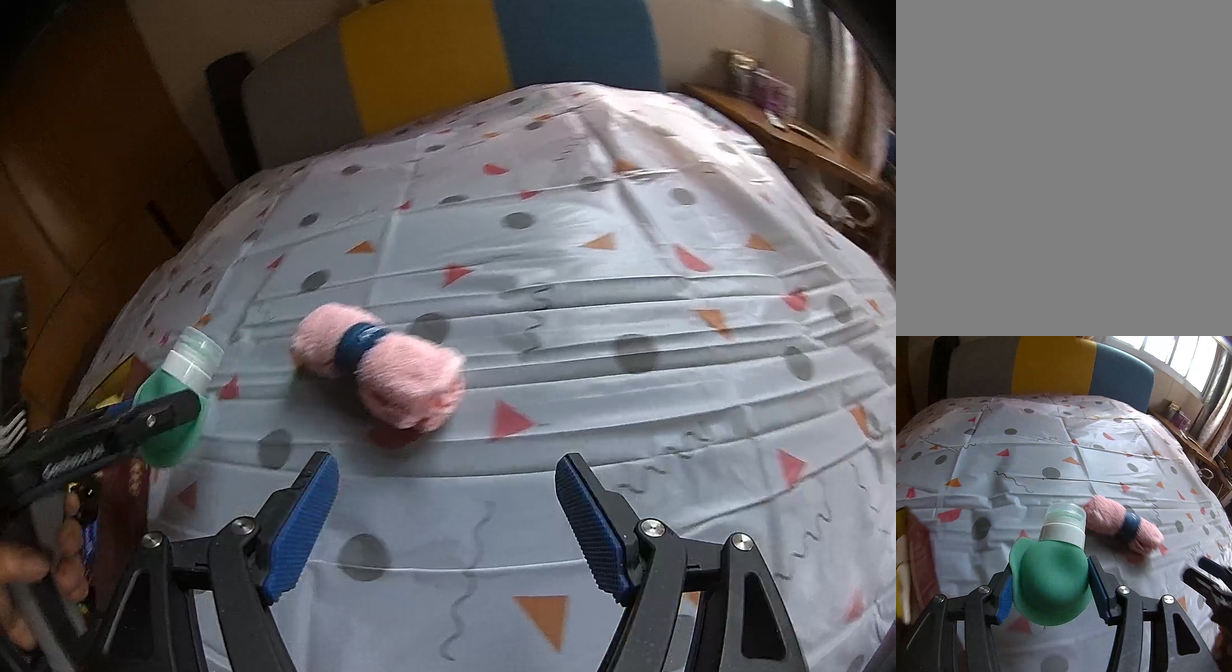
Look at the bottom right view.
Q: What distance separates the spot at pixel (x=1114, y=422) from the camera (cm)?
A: 46.0 cm.
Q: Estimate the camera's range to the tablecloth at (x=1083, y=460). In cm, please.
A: 31.0 cm.
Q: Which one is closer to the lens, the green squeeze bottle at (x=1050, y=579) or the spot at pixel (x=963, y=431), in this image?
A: The green squeeze bottle at (x=1050, y=579).
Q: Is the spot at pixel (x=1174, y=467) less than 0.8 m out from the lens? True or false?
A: True.
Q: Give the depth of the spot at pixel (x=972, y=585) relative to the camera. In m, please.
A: 0.138 m.
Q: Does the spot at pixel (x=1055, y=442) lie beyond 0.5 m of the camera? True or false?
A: False.
